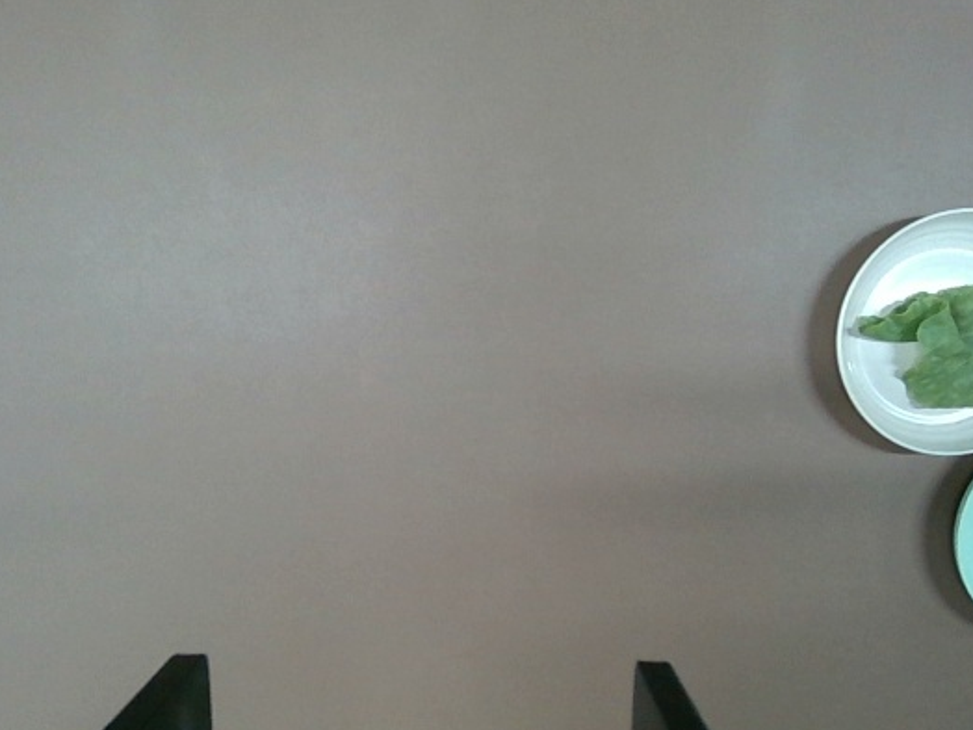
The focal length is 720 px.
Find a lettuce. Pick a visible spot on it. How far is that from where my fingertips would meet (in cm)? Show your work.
Where the fingertips would meet: at (422, 696), depth ≈ 16.4 cm
Lettuce: at (962, 342), depth ≈ 58.4 cm
Forward = object depth − fingertip depth = 58.4 − 16.4 = 42.0 cm
Right of the fingertips ≈ 41.5 cm
Down from the fingertips ≈ -12.9 cm
Distance = √(forward² + right² + down²) = √(42.0² + 41.5² + (-12.9)²) = 60.4 cm
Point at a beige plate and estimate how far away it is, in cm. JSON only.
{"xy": [908, 277], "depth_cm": 59.0}
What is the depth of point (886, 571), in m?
0.634
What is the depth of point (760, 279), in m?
0.598
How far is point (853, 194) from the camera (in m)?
0.586
